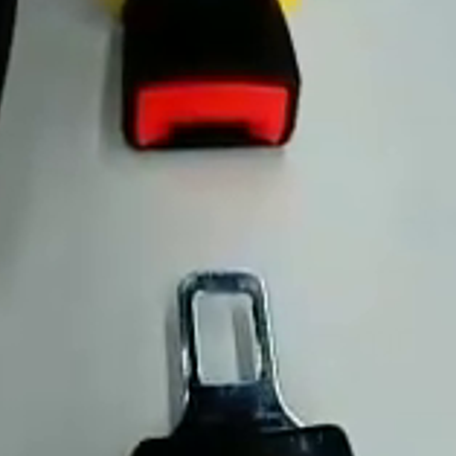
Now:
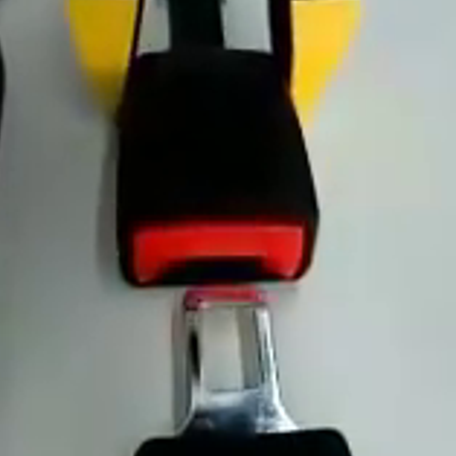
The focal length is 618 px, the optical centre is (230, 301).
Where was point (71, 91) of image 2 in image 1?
[78, 0]
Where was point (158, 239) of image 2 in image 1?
[158, 99]
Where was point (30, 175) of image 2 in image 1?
[40, 69]
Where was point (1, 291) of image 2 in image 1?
[15, 172]
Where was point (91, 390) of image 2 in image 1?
[92, 239]
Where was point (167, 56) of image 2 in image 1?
out of view
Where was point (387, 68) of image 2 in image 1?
out of view
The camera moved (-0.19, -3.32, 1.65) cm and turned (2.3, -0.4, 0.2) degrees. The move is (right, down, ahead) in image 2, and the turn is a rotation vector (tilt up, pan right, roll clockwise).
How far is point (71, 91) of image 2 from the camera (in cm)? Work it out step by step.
Same point in image 1: (78, 0)
Lens distortion: too large to triangulate
Depth ≈ 20.3 cm
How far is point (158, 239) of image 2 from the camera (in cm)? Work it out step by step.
Same point in image 1: (158, 99)
Lens distortion: too large to triangulate
Depth ≈ 15.0 cm
